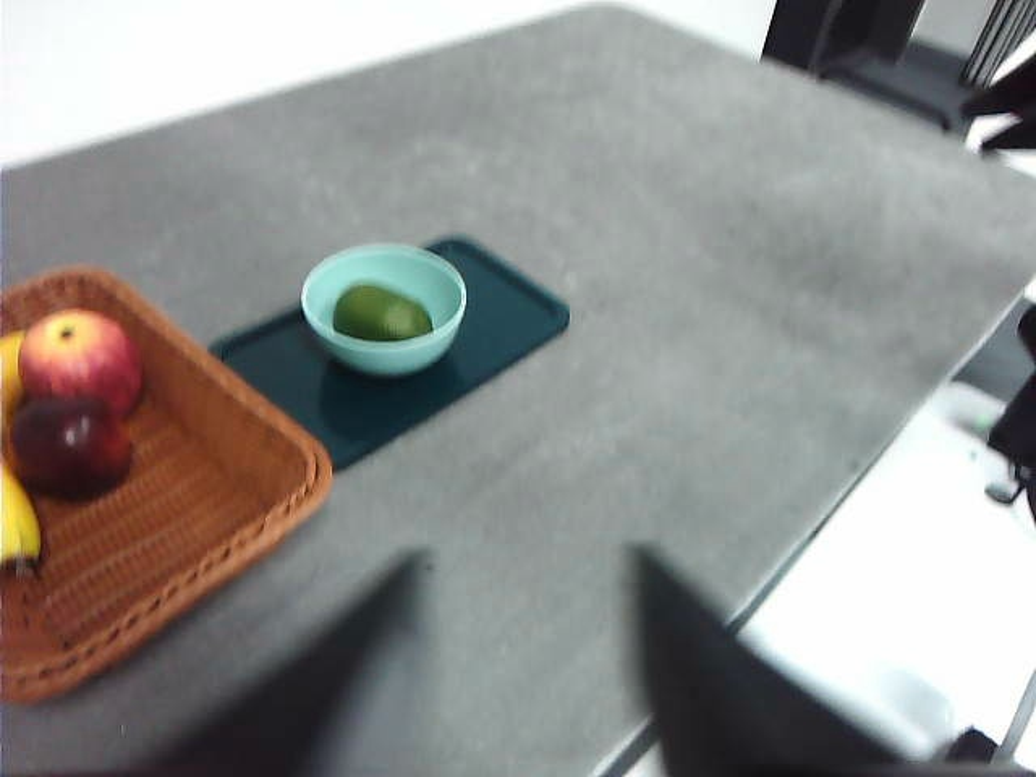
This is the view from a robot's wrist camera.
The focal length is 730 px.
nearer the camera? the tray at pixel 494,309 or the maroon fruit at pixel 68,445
the maroon fruit
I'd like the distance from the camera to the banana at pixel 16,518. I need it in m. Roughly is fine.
approximately 0.41 meters
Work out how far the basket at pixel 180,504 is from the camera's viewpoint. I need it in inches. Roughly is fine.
approximately 18 inches
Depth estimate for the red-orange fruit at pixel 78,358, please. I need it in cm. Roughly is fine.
approximately 46 centimeters
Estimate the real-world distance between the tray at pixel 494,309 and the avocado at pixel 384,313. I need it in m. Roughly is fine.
approximately 0.12 meters
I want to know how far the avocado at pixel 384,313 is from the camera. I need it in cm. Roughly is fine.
approximately 55 centimeters
